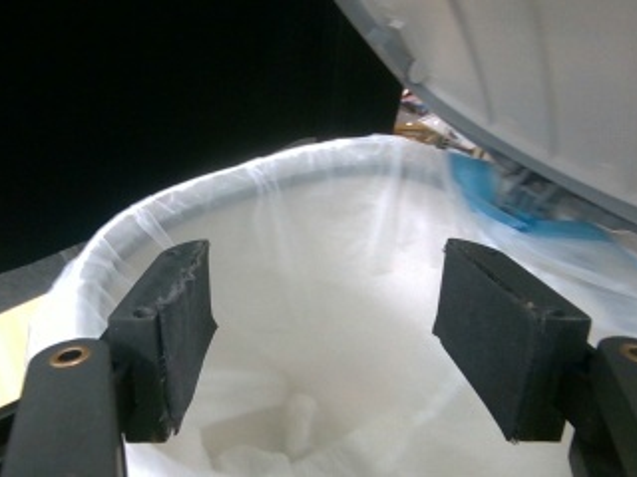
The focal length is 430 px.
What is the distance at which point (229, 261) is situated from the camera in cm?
23.5

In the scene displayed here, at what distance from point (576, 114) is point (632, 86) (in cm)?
2.7

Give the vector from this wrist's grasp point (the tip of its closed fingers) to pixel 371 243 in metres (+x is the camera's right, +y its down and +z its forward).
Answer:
(0.032, -0.003, 0.163)

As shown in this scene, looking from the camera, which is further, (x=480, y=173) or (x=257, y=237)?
(x=257, y=237)

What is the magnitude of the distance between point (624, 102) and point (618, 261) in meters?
0.068

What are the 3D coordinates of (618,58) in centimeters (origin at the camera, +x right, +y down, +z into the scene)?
(8.3, -5.0, 12.6)

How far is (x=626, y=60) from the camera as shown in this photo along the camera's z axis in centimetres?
12.5

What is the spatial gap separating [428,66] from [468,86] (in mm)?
22

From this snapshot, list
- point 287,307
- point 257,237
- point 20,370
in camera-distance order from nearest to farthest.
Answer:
point 257,237 → point 287,307 → point 20,370

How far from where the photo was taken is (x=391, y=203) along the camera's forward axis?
25.7 cm

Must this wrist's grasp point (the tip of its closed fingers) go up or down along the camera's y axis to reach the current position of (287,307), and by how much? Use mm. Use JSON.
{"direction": "down", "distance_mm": 38}

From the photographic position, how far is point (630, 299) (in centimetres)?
16.7

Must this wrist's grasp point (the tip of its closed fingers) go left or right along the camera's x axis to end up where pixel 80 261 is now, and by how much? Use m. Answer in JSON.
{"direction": "left", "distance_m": 0.091}

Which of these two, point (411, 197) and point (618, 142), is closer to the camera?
point (618, 142)

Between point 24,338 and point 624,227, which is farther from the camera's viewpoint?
point 24,338

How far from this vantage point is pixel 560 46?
0.454ft

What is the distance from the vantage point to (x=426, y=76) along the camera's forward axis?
21.3cm

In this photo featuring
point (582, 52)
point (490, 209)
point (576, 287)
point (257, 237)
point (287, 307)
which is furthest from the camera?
point (287, 307)

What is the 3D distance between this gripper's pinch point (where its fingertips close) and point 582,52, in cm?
10.2

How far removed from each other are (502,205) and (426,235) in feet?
0.192

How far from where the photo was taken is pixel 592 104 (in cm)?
14.7

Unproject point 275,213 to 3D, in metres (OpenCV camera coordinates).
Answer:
(-0.024, -0.014, 0.237)

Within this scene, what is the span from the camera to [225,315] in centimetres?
25.7

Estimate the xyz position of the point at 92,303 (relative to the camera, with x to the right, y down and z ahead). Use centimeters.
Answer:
(-8.3, 2.4, 15.2)

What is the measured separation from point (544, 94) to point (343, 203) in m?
0.119

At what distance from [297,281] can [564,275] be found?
0.476 ft

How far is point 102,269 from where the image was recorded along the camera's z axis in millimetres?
165
